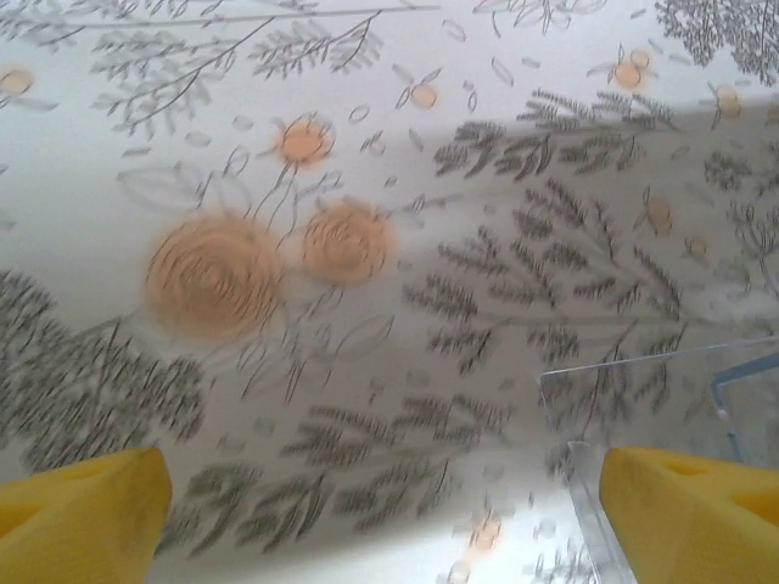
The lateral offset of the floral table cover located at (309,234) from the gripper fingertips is 29 millimetres to the left.
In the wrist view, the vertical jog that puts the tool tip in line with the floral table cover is 22 millimetres up.
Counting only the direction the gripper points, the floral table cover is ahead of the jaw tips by 76 millimetres.
